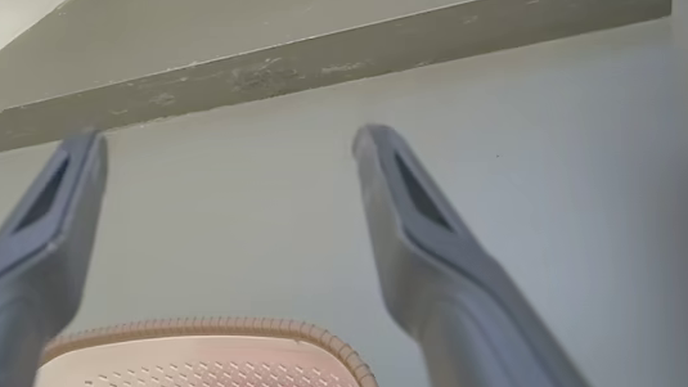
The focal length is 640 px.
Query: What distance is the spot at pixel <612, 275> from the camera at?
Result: Around 0.510 m.
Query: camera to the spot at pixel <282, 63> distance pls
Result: Around 0.674 m.
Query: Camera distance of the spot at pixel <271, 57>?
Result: Around 0.664 m.
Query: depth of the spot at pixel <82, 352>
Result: Around 0.436 m.
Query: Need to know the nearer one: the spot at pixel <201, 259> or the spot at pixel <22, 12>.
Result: The spot at pixel <201, 259>.
